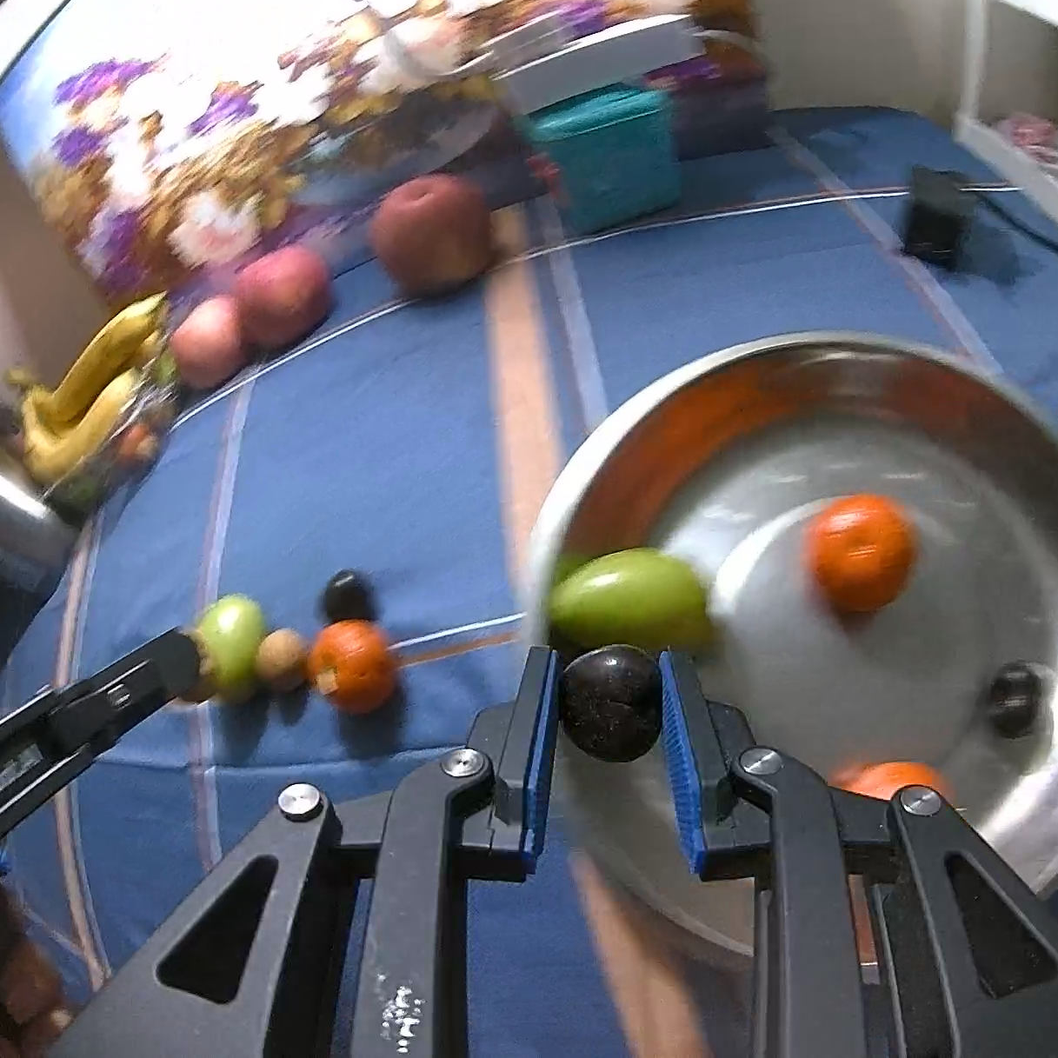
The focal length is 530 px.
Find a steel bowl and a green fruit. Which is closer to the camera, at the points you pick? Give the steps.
Steel bowl: pixel (714, 467), depth ≈ 20.9 cm
Green fruit: pixel (641, 596), depth ≈ 15.9 cm
Compare the depths: 15.9 < 20.9
Closer: green fruit
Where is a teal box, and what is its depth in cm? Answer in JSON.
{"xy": [607, 142], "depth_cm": 24.8}
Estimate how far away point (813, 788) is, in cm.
7.1
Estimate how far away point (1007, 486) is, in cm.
17.5
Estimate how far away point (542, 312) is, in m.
0.27
